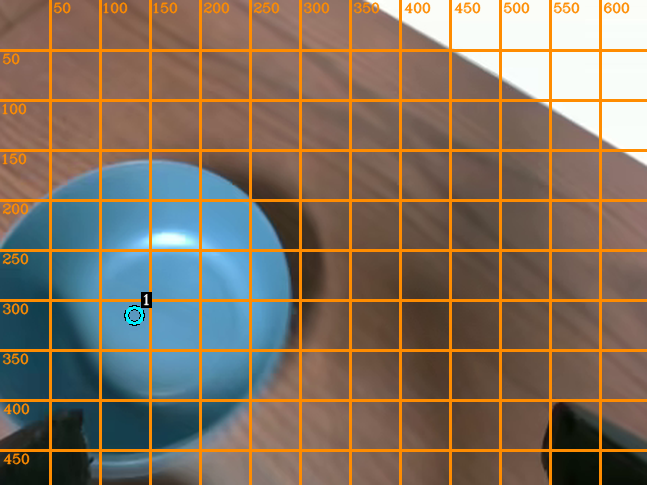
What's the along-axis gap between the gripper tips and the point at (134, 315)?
19.4 centimeters ahead.

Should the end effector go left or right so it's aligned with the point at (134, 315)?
It's left for the point at (134, 315).

